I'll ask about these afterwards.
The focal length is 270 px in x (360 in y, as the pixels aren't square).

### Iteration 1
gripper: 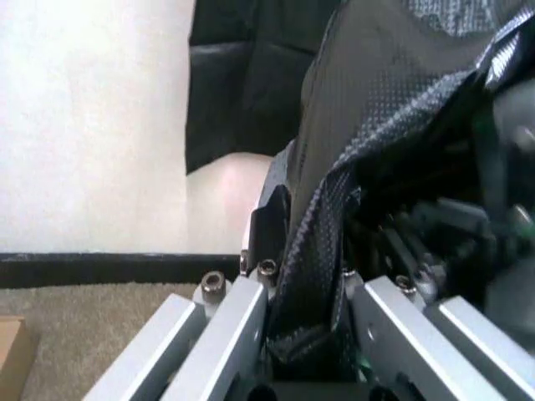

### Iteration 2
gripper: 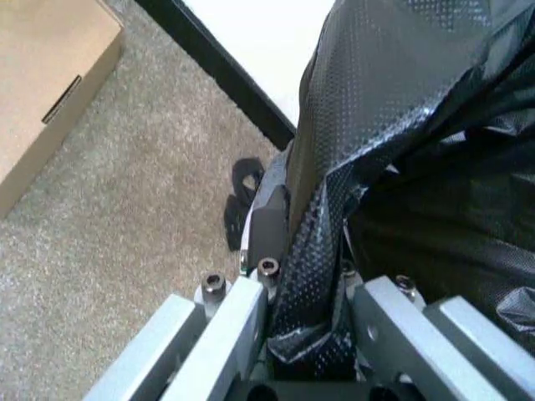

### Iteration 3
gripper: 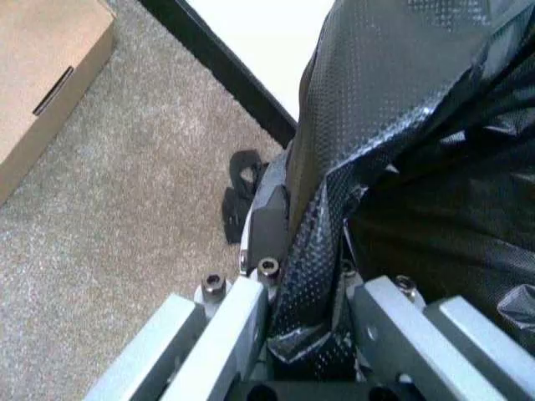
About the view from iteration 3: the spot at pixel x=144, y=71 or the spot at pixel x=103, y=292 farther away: The spot at pixel x=144, y=71.
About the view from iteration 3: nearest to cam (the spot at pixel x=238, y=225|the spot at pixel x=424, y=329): The spot at pixel x=424, y=329.
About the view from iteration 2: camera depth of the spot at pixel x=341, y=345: 8.7 centimetres.
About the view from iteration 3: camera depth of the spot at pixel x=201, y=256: 35.5 centimetres.
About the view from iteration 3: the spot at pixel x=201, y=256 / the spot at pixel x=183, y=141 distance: 12.0 centimetres.
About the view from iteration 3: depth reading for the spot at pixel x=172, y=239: 33.7 centimetres.
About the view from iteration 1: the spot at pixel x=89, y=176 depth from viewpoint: 34.5 centimetres.
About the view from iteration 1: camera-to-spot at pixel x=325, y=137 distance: 7.8 centimetres.
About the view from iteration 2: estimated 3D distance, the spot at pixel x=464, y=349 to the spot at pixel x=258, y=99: 38.6 centimetres.
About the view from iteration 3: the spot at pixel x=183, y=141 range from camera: 36.8 centimetres.
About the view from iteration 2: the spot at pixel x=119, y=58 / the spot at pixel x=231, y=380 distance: 36.6 centimetres.
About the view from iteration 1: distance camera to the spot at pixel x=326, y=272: 8.1 centimetres.
